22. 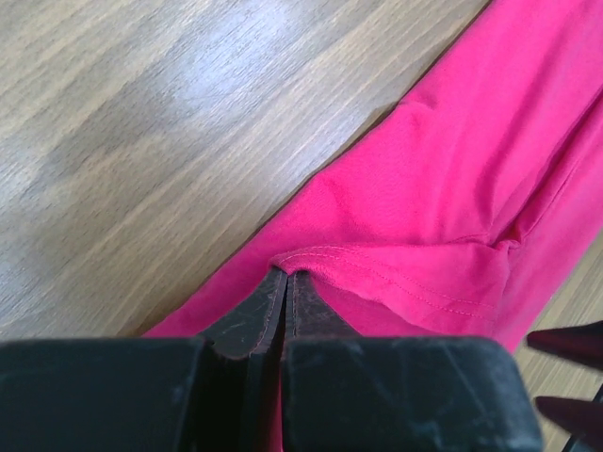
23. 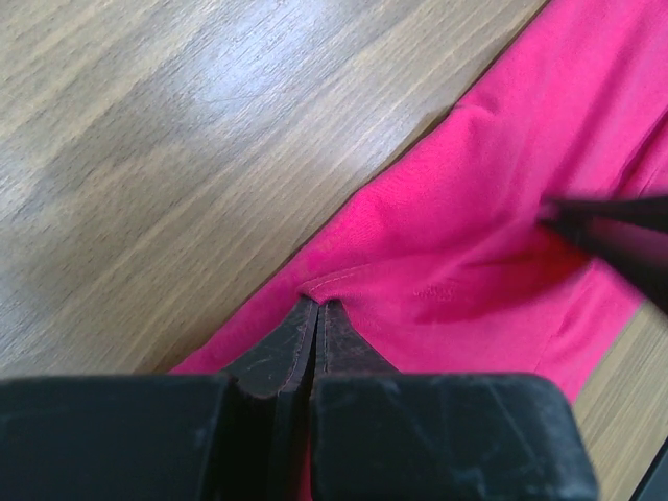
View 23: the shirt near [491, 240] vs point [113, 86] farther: The shirt near [491, 240].
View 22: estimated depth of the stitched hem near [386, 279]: 0.196 meters.
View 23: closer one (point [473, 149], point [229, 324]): Point [229, 324].
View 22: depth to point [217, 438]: 0.045 meters.
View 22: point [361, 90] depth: 0.185 meters.
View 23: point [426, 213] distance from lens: 0.186 meters.
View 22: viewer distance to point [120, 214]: 0.143 meters.
